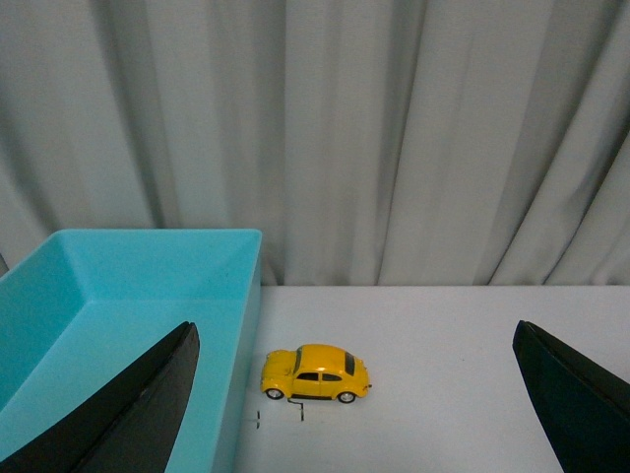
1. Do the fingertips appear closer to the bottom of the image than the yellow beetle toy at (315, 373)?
no
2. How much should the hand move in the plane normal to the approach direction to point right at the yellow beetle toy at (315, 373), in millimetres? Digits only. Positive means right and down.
[-8, 219]
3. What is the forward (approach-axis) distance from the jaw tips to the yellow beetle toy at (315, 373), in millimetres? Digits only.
177
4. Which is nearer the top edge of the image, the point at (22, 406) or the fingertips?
the fingertips
